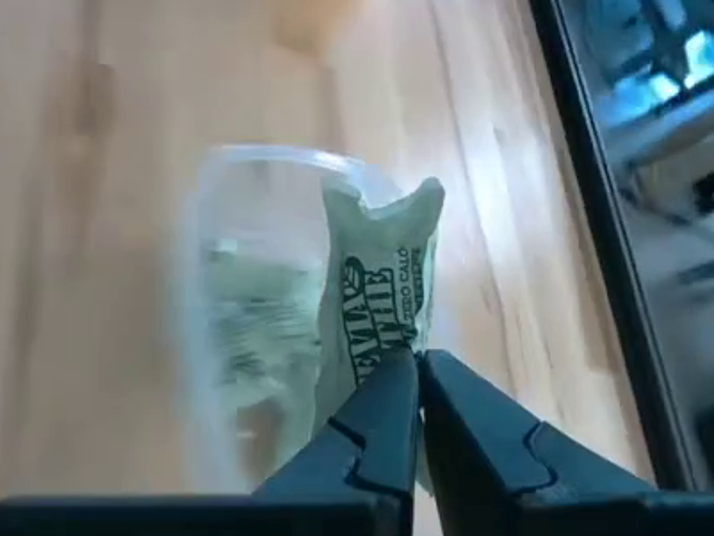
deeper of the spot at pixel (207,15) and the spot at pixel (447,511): spot at pixel (207,15)
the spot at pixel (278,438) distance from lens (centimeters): 20.3
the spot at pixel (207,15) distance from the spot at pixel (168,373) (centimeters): 15.9
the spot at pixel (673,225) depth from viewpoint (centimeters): 279.6
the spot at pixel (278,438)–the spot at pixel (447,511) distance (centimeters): 12.5
